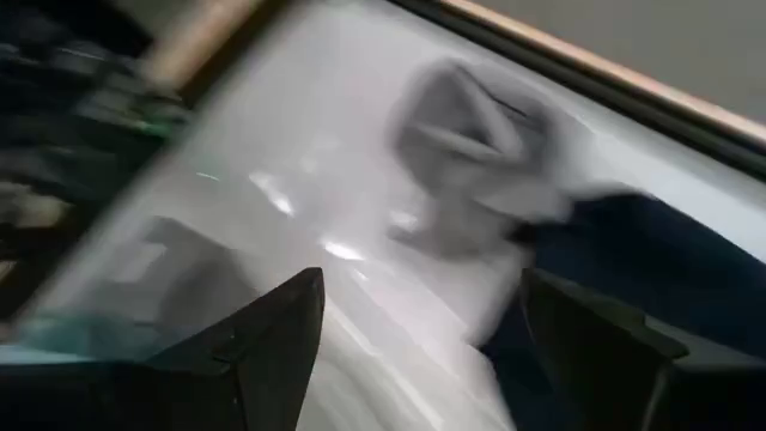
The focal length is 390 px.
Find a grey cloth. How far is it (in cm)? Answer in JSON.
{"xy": [476, 141], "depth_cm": 31.4}
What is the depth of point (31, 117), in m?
0.31
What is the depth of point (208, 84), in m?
0.55
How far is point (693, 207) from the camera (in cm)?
30.3
